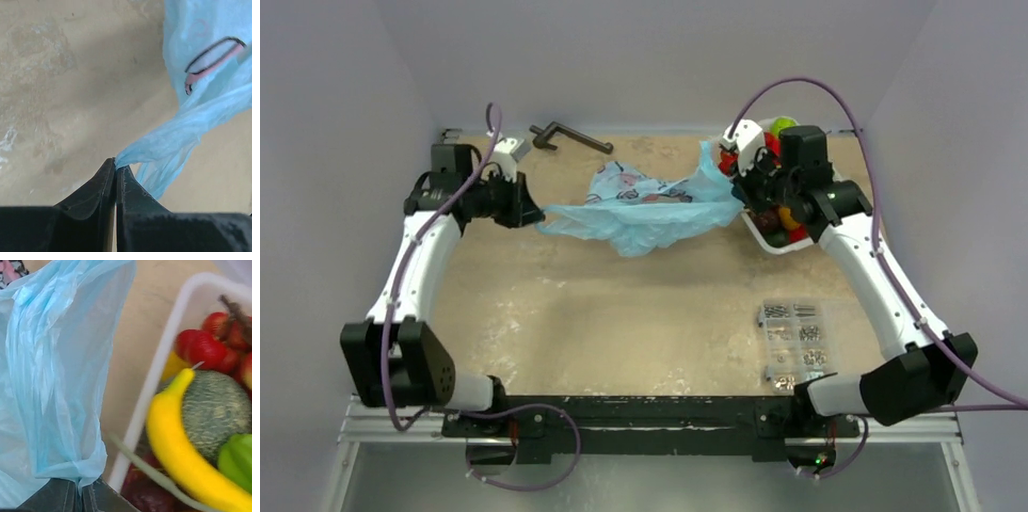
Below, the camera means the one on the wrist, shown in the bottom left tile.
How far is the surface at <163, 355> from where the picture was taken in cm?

33.4

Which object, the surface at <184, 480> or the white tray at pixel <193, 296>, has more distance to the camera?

white tray at pixel <193, 296>

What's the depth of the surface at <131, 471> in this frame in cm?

30.4

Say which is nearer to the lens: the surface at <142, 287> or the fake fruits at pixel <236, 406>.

fake fruits at pixel <236, 406>

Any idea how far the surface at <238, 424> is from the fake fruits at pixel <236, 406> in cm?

1.8

